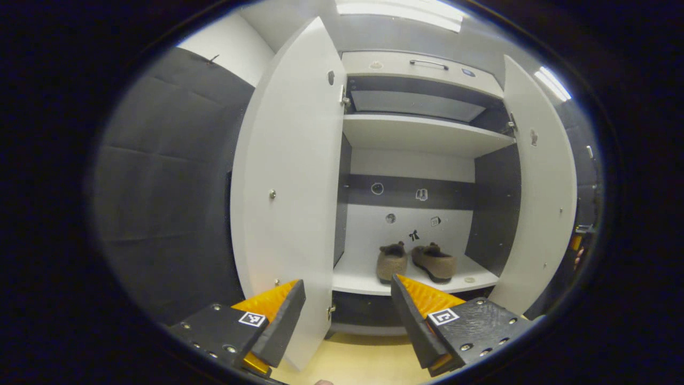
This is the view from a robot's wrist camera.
the spot at x=462, y=193 range from camera	594 mm.
the spot at x=434, y=191 distance to camera	620 mm.
the spot at x=388, y=120 camera range	390 mm.
depth offset the spot at x=219, y=229 relative to the spot at x=247, y=197	679 mm.
the spot at x=259, y=162 depth from viewpoint	127 mm.
Distance (the spot at x=247, y=197, the spot at x=462, y=193)	754 mm.
the spot at x=353, y=183 distance from lens	681 mm.
